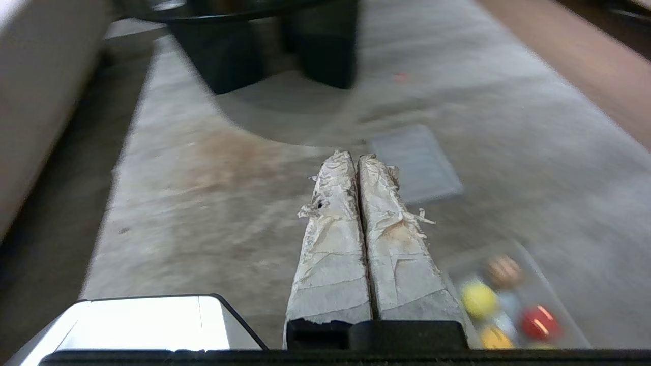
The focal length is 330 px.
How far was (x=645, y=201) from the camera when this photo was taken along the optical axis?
776 mm

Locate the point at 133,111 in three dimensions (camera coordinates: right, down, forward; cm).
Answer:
(-75.1, -29.4, 127.4)

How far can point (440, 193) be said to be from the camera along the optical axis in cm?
85.8

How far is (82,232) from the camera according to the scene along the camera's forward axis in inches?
36.49

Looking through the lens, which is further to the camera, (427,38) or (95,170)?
(427,38)

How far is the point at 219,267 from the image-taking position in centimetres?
80.4

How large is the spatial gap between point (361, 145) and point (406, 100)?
256mm

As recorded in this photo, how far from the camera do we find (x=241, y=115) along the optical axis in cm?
116.0

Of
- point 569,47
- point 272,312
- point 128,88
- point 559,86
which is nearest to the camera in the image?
point 272,312

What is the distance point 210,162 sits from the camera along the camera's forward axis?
1032 millimetres

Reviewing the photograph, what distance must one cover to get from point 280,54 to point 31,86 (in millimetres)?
843

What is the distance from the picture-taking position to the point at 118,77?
57.15 inches

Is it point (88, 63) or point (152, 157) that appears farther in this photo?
point (88, 63)

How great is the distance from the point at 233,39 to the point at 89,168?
2.133 ft

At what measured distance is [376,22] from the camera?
1.471m

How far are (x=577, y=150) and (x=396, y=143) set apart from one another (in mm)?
495

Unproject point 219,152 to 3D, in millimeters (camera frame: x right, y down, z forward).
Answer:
(-342, -109, 1057)
